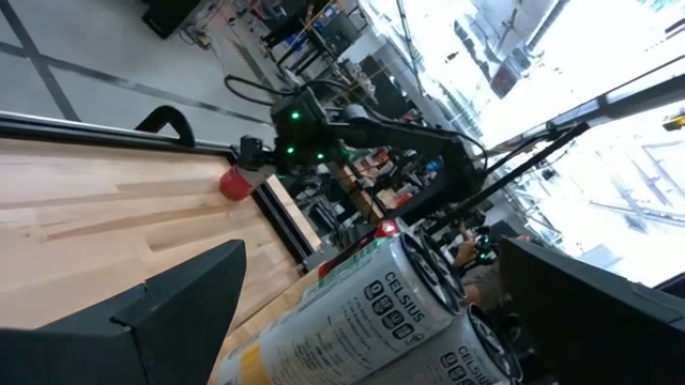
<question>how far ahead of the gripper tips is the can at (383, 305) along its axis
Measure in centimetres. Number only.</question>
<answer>5</answer>
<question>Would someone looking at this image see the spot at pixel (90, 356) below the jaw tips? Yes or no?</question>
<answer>Yes</answer>
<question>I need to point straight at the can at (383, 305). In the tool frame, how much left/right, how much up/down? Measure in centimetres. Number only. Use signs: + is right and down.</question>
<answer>[1, 6]</answer>
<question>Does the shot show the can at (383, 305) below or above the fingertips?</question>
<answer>Below</answer>
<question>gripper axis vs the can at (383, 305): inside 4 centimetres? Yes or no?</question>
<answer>No</answer>
